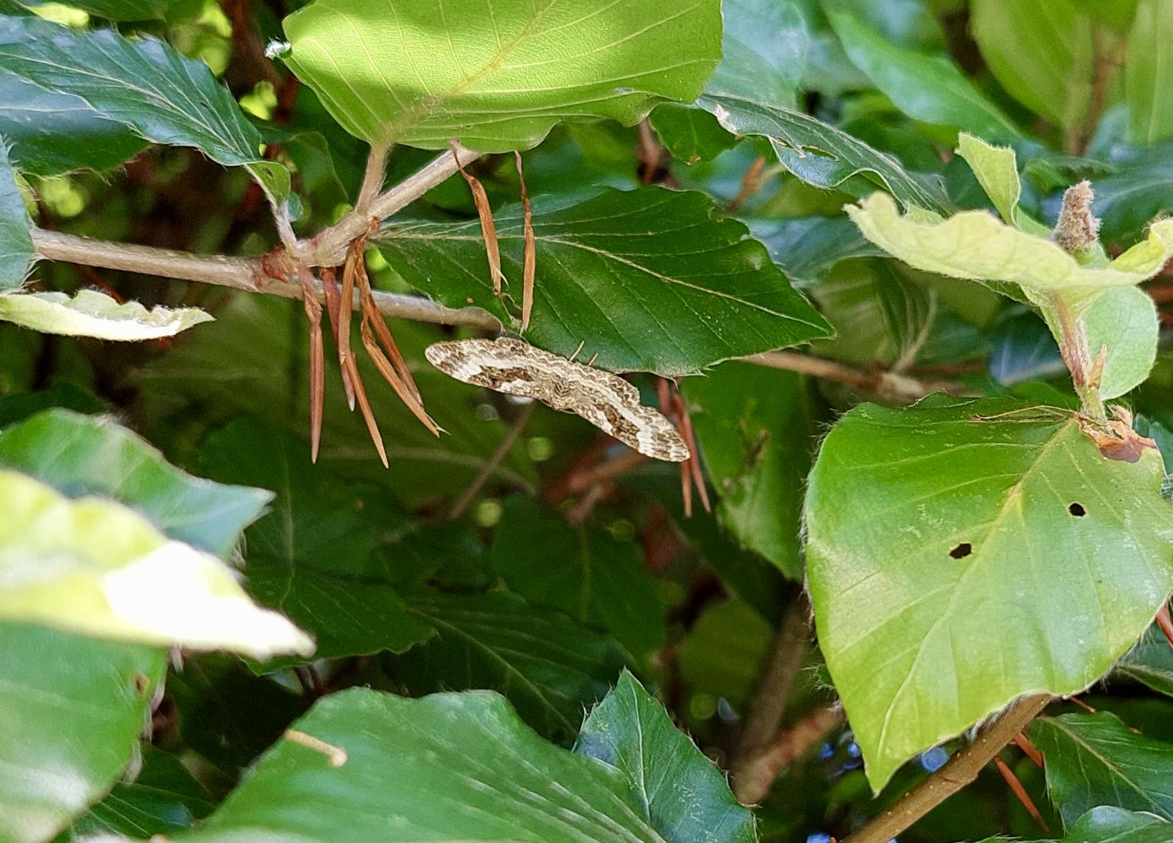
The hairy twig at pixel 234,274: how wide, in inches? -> roughly 0.1 inches
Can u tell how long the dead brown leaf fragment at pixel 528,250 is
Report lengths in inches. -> Around 0.8 inches long.
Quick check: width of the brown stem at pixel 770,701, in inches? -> My estimate is 0.2 inches.
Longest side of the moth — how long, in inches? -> Best guess, 1.3 inches.
